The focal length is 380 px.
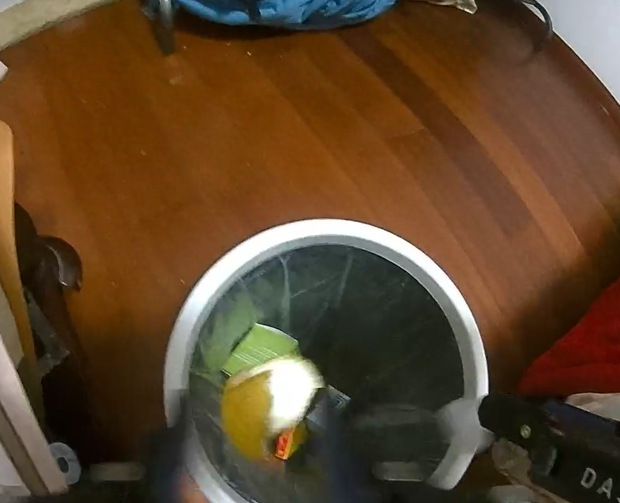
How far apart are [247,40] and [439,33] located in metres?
0.59

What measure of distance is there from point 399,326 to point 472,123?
666mm

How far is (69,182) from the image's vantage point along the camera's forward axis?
562 mm

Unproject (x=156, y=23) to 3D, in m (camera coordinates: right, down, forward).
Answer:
(-0.349, -0.580, 0.770)

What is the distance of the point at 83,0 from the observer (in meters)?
0.80

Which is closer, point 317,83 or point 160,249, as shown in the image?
point 160,249

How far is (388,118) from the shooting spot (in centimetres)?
75.1

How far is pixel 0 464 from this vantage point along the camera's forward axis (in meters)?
0.11

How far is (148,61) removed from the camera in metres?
0.71

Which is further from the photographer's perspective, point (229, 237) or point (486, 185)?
point (486, 185)

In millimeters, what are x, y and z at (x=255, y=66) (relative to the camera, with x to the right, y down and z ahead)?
(-103, -398, 744)

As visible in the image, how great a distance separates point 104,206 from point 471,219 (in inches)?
25.77

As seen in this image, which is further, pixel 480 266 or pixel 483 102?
pixel 483 102

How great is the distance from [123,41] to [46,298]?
2.137 feet

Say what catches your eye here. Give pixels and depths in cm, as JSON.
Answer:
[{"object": "green carton", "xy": [262, 347], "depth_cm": 40.2}, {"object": "brown wooden floor", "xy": [312, 138], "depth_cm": 68.7}]

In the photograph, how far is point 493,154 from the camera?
78.8cm

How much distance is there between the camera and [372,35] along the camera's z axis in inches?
34.69

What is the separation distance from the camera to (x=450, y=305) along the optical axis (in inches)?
11.67
